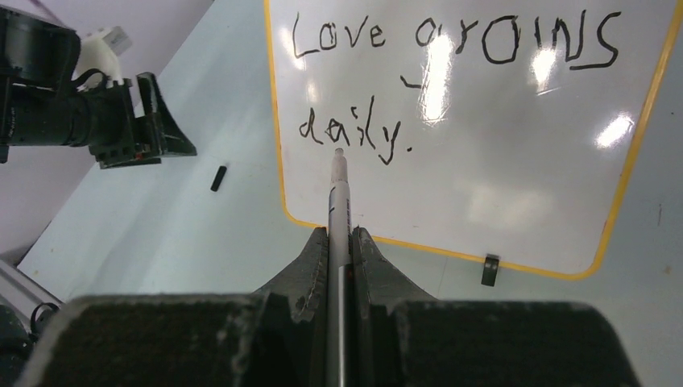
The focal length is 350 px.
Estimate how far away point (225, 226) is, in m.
0.510
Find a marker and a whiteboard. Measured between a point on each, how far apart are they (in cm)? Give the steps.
Marker: at (340, 266), depth ≈ 11.4 cm
Whiteboard: at (480, 100), depth ≈ 31.1 cm
Difference in the image plane ≈ 16.5 cm
Depth difference = 31.1 − 11.4 = 19.7 cm
Distance = √(difference in the image plane² + depth difference²) = √(16.5² + 19.7²) = 25.7 cm
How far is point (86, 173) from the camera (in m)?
0.661
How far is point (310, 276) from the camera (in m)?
0.091
